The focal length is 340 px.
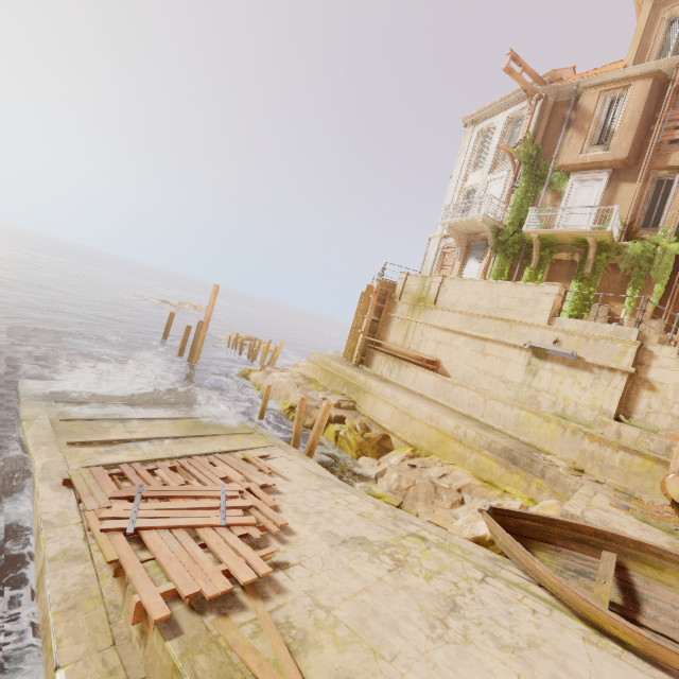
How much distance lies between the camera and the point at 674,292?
1417 centimetres

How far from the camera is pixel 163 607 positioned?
4176mm

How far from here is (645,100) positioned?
50.5 ft

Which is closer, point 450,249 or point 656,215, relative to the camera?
point 656,215

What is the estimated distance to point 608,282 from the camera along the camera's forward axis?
51.6 ft

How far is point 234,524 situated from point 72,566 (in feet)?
7.96

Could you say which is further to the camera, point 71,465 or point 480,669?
point 71,465

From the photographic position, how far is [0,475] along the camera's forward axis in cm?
791

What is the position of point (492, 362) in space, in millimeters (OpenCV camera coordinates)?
(6061, 902, 13422)

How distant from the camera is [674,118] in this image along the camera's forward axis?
15000 mm

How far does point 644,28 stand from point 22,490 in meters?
29.3

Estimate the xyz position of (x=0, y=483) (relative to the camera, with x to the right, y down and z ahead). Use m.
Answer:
(-7.70, 3.27, 7.71)

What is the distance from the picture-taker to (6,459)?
8.50 m

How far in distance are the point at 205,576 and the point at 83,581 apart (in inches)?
75.5

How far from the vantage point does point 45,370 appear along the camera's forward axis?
51.0ft

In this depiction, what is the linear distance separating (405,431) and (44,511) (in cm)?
1086

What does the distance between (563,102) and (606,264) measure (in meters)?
9.64

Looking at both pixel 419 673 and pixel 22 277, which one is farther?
pixel 22 277

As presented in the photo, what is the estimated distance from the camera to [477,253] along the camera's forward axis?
20672 mm

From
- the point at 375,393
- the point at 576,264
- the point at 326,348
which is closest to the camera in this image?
the point at 375,393

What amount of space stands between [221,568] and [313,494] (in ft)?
12.6

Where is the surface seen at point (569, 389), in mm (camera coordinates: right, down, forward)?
(7574, 1662, 11195)

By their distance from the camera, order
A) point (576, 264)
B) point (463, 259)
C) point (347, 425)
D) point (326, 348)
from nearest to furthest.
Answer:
1. point (347, 425)
2. point (576, 264)
3. point (463, 259)
4. point (326, 348)
